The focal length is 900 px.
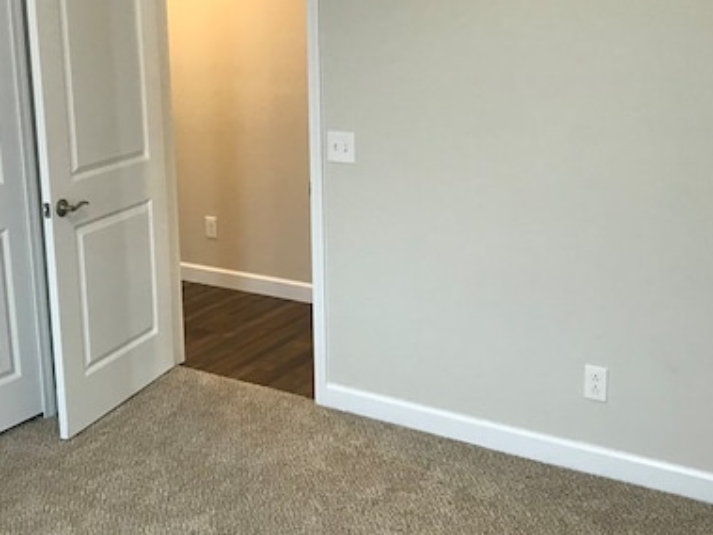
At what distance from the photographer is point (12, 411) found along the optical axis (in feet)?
10.9

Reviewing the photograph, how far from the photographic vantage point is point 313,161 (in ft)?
10.9

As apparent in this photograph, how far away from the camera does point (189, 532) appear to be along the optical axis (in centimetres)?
274

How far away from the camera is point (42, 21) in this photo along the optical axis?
2.87 meters

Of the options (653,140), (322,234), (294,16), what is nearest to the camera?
(653,140)

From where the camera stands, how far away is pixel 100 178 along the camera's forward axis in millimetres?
3245

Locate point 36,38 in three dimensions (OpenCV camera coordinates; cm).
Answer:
(-105, -75, 286)

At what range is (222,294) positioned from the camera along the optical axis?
4952mm

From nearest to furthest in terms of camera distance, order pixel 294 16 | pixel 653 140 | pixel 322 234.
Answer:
pixel 653 140
pixel 322 234
pixel 294 16

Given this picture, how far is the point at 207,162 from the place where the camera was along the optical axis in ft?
16.1

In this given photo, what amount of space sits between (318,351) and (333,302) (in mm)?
219

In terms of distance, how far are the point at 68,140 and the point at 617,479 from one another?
217 cm

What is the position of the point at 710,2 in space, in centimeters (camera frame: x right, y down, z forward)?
(99, -74, 253)

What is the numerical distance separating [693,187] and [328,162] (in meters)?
1.25

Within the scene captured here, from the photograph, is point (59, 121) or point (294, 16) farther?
point (294, 16)

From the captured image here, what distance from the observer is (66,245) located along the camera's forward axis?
3.11m

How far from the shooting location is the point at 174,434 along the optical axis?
10.9ft

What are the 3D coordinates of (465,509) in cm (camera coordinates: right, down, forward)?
(34, 75, 288)

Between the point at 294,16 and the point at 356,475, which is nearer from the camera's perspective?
the point at 356,475

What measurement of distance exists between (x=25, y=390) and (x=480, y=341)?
1.71m

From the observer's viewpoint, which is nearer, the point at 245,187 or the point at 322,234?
the point at 322,234

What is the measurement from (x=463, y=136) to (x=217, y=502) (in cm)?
143

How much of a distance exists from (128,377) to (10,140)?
105 cm
